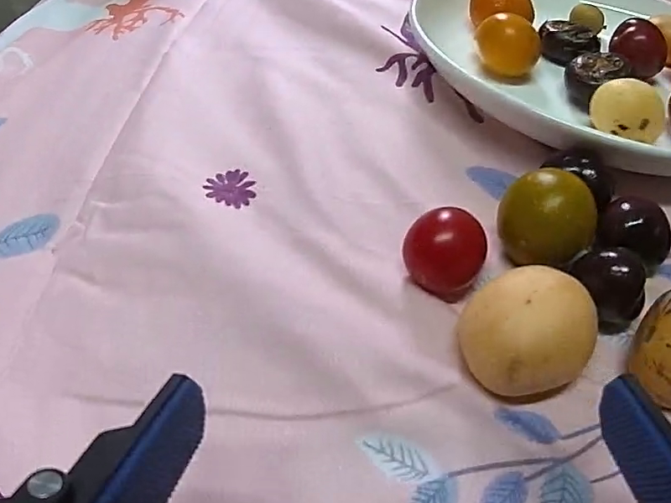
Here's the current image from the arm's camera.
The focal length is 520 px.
the pale yellow round fruit located at <527, 328> width estimate ... 0.045m
camera range to the white plate located at <533, 119> ... 0.224m
camera depth of the pale yellow round fruit located at <527, 328> ... 0.149m
